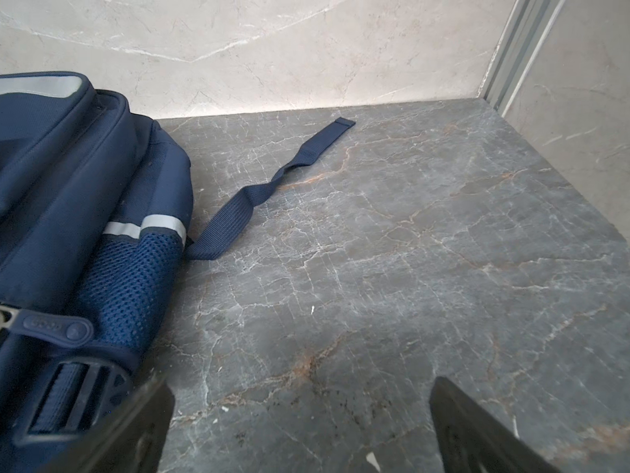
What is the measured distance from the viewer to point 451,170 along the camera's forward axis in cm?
29.5

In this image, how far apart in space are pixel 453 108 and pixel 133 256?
420 millimetres

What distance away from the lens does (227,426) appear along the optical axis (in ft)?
0.489

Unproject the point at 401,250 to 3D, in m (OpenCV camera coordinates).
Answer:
(0.072, 0.012, 0.226)

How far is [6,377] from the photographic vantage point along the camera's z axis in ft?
0.353

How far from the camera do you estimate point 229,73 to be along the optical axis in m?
0.382

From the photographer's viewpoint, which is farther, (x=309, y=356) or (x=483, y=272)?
(x=483, y=272)

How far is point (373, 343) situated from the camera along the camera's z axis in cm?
17.9

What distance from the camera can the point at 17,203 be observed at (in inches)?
5.37

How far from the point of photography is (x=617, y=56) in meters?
0.290

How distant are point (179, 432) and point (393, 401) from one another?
125 mm

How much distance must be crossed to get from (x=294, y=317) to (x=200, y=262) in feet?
0.311

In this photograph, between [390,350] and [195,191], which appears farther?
[195,191]

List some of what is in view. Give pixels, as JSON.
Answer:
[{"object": "mesh side pocket", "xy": [130, 286]}]

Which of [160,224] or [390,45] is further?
[390,45]

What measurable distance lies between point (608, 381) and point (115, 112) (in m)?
0.384

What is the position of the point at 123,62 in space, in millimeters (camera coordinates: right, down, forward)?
(-272, -231, 360)

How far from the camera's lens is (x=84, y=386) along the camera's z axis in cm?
11.9
